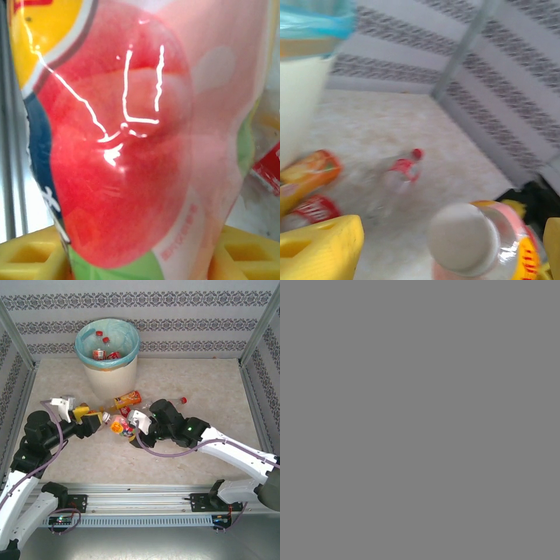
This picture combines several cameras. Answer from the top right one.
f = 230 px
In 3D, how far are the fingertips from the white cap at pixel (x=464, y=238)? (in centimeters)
1.0 centimeters
